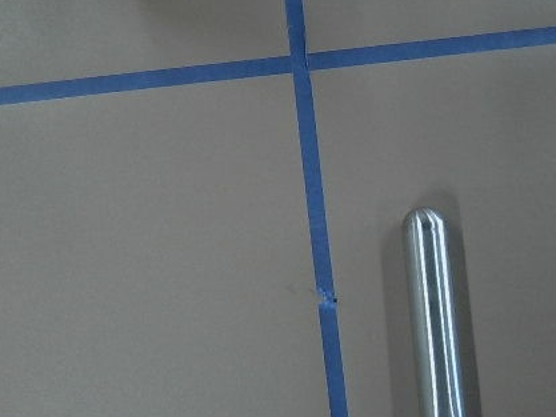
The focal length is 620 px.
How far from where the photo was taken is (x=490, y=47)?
0.349 m

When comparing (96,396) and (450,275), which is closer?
(450,275)

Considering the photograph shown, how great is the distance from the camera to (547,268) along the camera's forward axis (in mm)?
346

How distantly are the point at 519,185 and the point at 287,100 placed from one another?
0.142 meters

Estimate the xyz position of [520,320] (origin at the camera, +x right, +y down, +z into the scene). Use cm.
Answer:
(13.9, 6.4, 34.7)

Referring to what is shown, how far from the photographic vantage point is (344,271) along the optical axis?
13.94 inches

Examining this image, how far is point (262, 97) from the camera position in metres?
0.358

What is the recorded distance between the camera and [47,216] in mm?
366

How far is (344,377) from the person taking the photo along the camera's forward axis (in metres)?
0.354

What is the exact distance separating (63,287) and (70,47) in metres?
0.137

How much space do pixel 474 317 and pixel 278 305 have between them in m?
0.113

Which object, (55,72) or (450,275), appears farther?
(55,72)

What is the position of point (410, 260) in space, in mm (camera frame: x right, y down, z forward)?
(74, 29, 345)

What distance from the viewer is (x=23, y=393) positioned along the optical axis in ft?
1.202

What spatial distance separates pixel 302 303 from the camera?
1.167ft

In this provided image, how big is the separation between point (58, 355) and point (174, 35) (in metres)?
0.195

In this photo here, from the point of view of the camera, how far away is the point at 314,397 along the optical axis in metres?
0.355

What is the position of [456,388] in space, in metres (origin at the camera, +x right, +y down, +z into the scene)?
(0.099, 0.100, 0.338)

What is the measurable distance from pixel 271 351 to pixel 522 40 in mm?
229

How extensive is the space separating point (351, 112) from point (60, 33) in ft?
0.564
